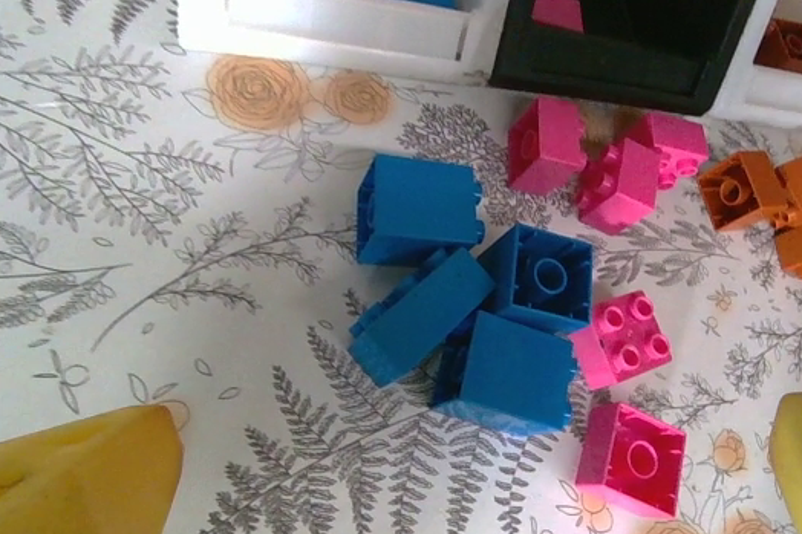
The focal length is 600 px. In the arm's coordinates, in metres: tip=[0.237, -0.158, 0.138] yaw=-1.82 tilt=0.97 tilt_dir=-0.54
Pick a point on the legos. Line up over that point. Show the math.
Legos: at (537, 277)
Spot straight below the gripper: (328, 472)
Gap right in the picture: about 0.064 m
Gap up in the picture: about 0.066 m
Picture right, in the arm's axes = (cos(yaw), sin(yaw)) = (cos(-1.82), sin(-1.82)) = (-0.247, -0.969)
Picture up, in the arm's axes = (-sin(yaw), cos(yaw)) = (0.969, -0.247)
Move = gap right * picture right + gap up * picture up = 0.064 * (-0.247, -0.969) + 0.066 * (0.969, -0.247) = (0.048, -0.078) m
Goal = tip + move = (0.237, -0.158) + (0.048, -0.078) = (0.285, -0.236) m
Distance to move = sqrt(0.048^2 + (-0.078)^2) = 0.092 m
Already lined up (within 0.02 m)? 0.092 >= 0.02, so no
